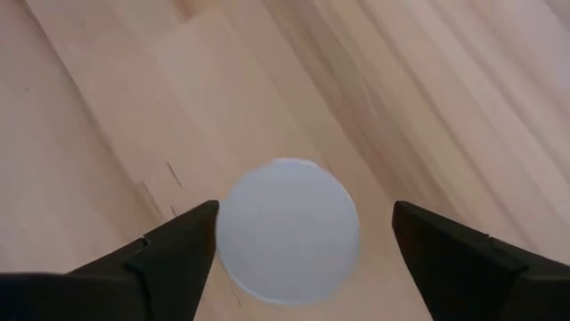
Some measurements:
how far from the cap are the gripper tips right now
Roughly is fine.

21 mm

